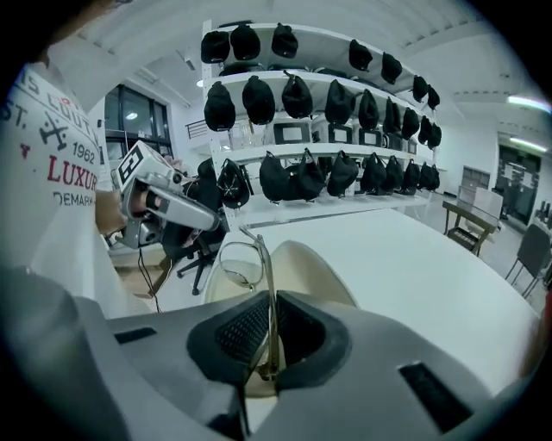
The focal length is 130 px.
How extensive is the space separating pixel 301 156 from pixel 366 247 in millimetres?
594

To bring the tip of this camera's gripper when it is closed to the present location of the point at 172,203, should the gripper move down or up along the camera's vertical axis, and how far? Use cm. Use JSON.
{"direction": "up", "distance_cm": 7.9}

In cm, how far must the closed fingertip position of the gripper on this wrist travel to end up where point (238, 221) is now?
67.5

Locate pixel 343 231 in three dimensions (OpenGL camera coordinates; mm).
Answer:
(175, -18, -316)

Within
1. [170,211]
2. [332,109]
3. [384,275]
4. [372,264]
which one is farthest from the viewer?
[332,109]

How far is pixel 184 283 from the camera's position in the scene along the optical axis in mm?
1182

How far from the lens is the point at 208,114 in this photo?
0.45 metres

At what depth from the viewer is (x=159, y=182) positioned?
160 millimetres

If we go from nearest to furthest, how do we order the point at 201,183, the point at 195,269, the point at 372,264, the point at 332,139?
1. the point at 372,264
2. the point at 332,139
3. the point at 201,183
4. the point at 195,269

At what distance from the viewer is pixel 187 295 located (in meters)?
1.08

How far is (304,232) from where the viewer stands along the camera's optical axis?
0.33 m

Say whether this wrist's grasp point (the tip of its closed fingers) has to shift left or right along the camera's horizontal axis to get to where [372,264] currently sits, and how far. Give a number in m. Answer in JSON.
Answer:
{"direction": "right", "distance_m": 0.186}

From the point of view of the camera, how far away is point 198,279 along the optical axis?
117.5 cm

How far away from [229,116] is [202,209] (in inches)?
23.53

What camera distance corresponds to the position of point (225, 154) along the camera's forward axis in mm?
578

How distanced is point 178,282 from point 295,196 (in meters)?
1.52

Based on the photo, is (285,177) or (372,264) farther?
(285,177)

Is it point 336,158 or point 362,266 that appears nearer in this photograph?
point 362,266

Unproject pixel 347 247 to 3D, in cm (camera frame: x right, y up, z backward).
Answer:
(15.3, -5.1, -26.0)

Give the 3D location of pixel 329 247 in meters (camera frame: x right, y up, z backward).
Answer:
(0.116, -0.051, -0.267)

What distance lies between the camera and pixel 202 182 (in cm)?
117.0

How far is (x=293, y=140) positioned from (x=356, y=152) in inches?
15.44

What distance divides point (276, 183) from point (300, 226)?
12.57 inches

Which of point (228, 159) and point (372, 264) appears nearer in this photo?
point (372, 264)

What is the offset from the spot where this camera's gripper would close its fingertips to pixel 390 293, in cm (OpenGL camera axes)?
(18.1, -5.3, -4.1)

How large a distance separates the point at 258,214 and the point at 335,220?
19.43 inches

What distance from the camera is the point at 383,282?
0.546 feet
